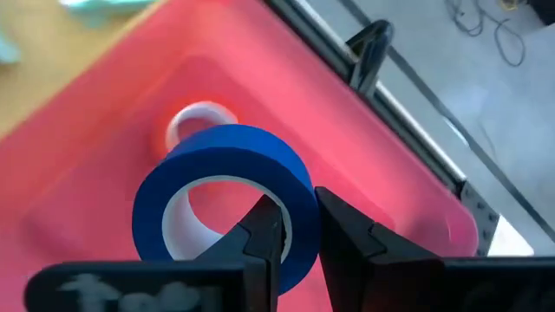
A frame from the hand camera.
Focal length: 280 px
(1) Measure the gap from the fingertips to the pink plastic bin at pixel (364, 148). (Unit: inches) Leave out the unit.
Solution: 6.6
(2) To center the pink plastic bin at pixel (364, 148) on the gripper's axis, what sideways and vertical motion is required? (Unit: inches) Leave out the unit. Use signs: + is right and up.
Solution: [2.8, -1.1]
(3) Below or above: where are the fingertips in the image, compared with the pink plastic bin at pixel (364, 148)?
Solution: below
